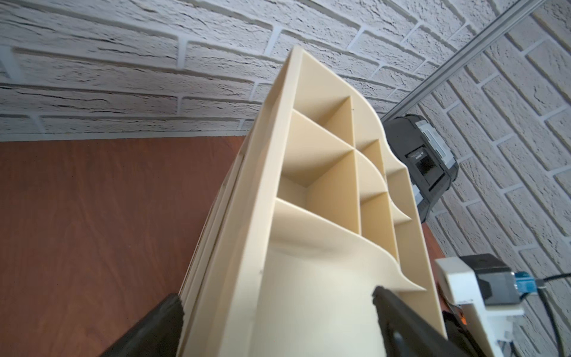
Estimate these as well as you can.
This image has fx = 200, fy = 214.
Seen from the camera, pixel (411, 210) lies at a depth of 0.19 meters.
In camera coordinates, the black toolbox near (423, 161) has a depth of 0.45 meters.
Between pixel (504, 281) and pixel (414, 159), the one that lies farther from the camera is pixel (414, 159).
